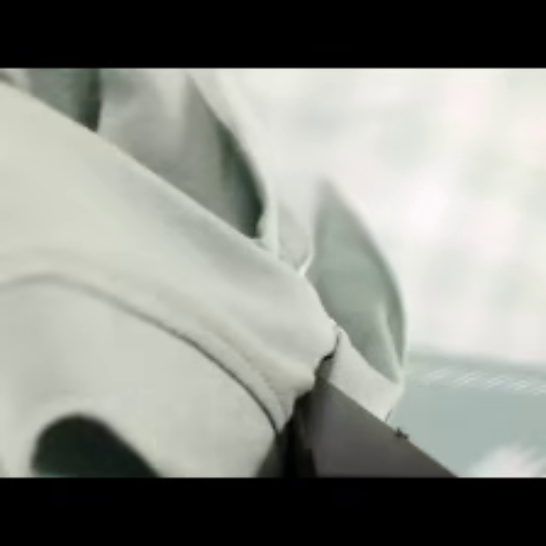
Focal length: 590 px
- which farther the point at (420, 115) vs the point at (496, 340): the point at (496, 340)
- which farther the point at (252, 91) vs the point at (447, 420): the point at (447, 420)
- the point at (483, 140) depth from viewpoint: 17.2 inches
- camera depth of the point at (369, 123): 15.8 inches
